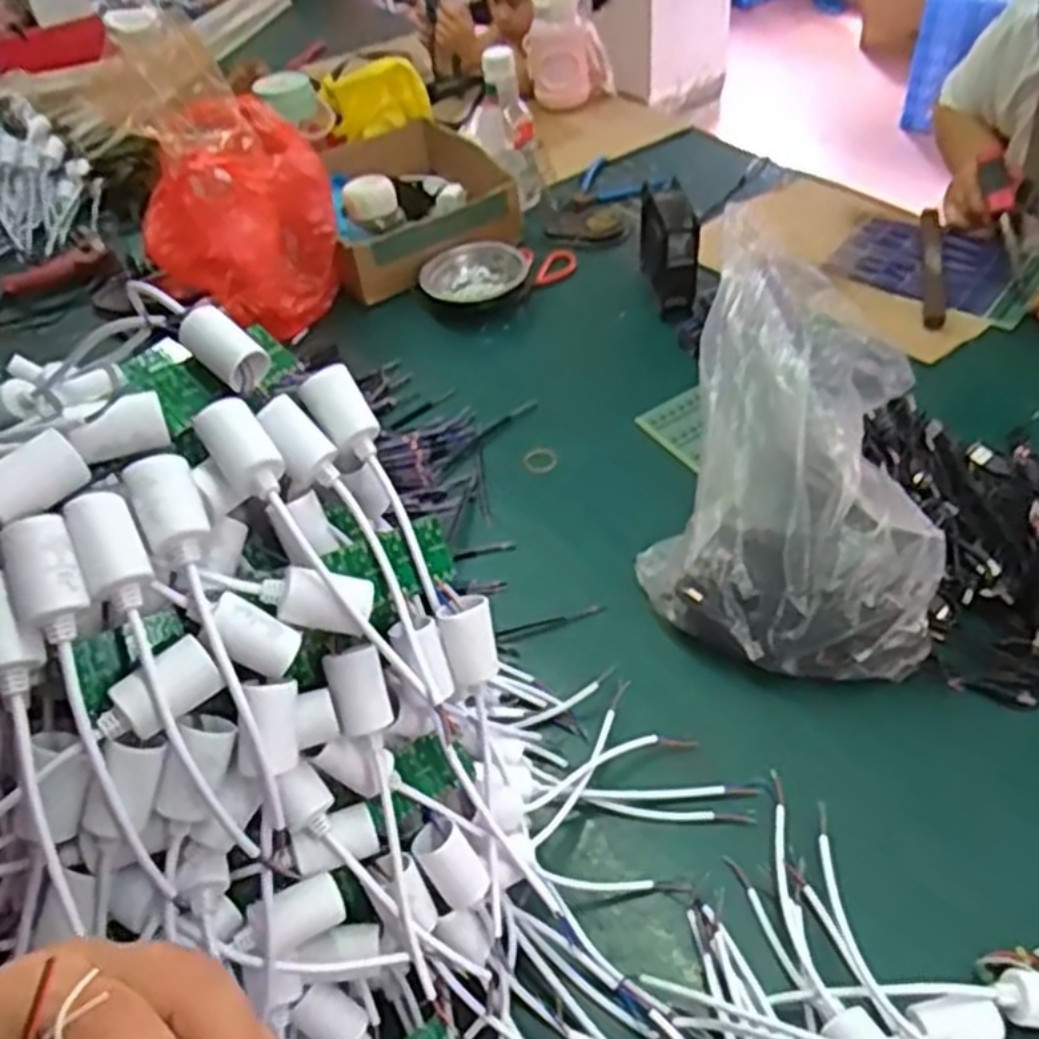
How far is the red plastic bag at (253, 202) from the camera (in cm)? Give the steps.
Edge pixels: (245, 93), (245, 328)
Physical size ~ 27.8 cm
Size in the image = 328 - 93 = 235 px
Focal length ~ 900 px
Distance from the camera = focal length * physical size / size in the image = 900 * 27.8 / 235 = 106.5 cm
